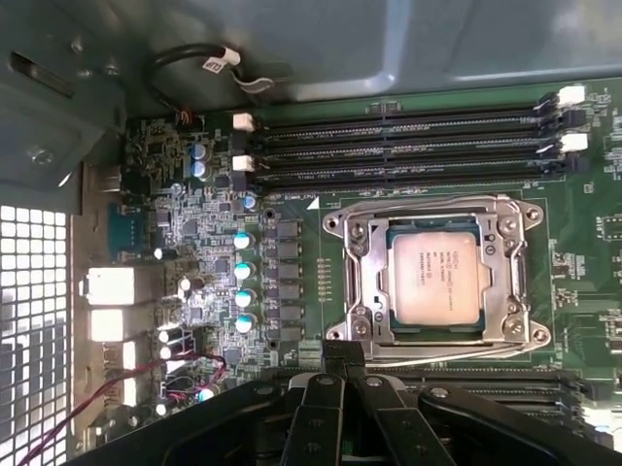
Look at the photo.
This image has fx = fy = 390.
- measured depth of the silvery cpu cover at (362, 281) (m): 0.183
- the surface at (579, 322) z distance from camera (m): 0.173
- depth reading for the surface at (318, 165) (m): 0.192
